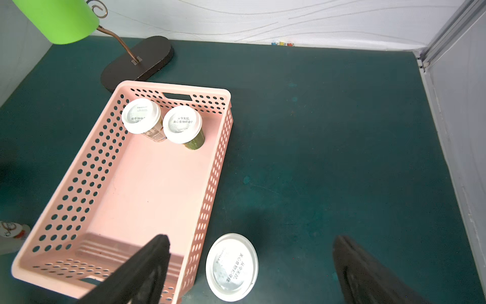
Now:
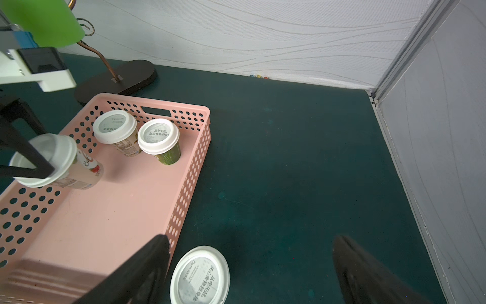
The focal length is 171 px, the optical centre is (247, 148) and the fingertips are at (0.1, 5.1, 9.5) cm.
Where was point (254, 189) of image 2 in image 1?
[279, 173]
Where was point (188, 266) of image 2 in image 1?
[220, 251]
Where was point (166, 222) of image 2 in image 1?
[198, 209]
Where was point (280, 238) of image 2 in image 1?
[306, 222]
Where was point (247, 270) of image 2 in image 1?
[273, 252]
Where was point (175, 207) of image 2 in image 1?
[204, 195]
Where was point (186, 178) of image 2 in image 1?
[212, 167]
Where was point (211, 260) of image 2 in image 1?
[240, 247]
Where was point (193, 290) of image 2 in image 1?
[225, 272]
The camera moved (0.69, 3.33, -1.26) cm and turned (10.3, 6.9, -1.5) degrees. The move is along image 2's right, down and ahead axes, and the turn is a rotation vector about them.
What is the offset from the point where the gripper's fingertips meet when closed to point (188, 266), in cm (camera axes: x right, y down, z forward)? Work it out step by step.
In image 1: (220, 251)
Lens distortion: small
Corrected for the turn = (220, 251) rotated by (-10.3, -6.9, 1.5) degrees = (189, 302)
Parallax in y = 302 - 266 = 36 px
Pixels from centre = 302 - 148 = 154 px
Depth = (focal length · move down - pixels from centre · move ahead) / parallax = (171 · 3.33 - 154 · (-1.26)) / 36 = (569.43 - (-194.04)) / 36 = 763.47 / 36 = 21.2 cm
Right of the camera ≈ -7.4 cm
Down from the camera ≈ 13.7 cm
Offset = (right, down, depth) - fingertips = (-7.4, 13.7, 21.2) - (0.1, 5.1, 9.5) = (-7.5, 8.6, 11.7) cm
If I closed now, would that point be between the fingertips? no
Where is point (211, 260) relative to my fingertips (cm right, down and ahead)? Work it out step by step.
In image 1: (240, 247)
Lens distortion: small
Corrected for the turn = (240, 247) rotated by (-10.3, -6.9, 1.5) degrees = (213, 295)
Parallax in y = 295 - 260 = 35 px
Pixels from centre = 295 - 148 = 147 px
Depth = (focal length · move down - pixels from centre · move ahead) / parallax = (171 · 3.33 - 147 · (-1.26)) / 35 = (569.43 - (-185.22)) / 35 = 754.65 / 35 = 21.6 cm
Right of the camera ≈ -4.6 cm
Down from the camera ≈ 13.3 cm
Offset = (right, down, depth) - fingertips = (-4.6, 13.3, 21.6) - (0.1, 5.1, 9.5) = (-4.7, 8.2, 12.1) cm
If I closed now, would that point be between the fingertips? no
